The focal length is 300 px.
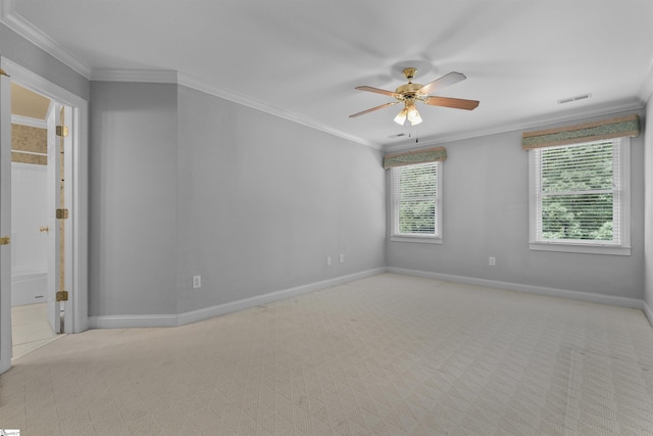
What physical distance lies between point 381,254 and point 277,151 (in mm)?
3088

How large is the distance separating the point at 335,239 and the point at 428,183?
210cm

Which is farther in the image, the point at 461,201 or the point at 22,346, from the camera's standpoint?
the point at 461,201

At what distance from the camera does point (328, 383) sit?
6.61 feet

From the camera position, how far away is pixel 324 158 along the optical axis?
190 inches

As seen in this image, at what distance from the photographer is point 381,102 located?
3.80 meters

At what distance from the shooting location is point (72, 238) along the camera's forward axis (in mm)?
2877

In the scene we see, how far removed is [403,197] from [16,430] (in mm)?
5602

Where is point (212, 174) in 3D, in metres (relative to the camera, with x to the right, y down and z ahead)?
(-1.27, -0.49, 3.38)

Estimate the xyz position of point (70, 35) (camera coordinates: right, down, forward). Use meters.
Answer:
(-2.04, -1.46, 2.42)

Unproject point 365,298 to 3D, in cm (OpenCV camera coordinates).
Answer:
(54, 111, 415)

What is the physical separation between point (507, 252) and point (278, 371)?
4.08 meters

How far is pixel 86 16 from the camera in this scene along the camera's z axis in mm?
2201

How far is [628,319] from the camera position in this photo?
3312mm

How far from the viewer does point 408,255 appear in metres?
5.79

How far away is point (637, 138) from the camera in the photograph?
3748mm

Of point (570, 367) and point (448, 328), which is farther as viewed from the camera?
point (448, 328)

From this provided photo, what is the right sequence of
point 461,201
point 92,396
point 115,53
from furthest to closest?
point 461,201
point 115,53
point 92,396

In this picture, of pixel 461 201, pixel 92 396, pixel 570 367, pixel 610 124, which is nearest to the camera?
pixel 92 396

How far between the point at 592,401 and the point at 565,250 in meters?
3.02

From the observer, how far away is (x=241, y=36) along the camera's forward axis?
2.44 m

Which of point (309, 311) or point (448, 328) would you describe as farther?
point (309, 311)

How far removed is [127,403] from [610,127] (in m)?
5.65
